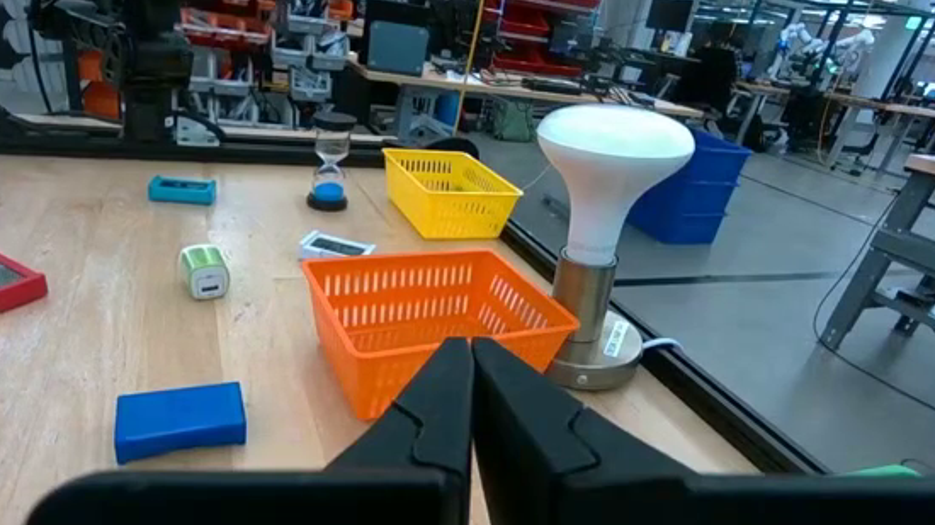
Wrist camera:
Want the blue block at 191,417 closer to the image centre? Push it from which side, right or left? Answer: Left
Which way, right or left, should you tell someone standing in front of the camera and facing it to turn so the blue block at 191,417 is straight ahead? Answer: Right
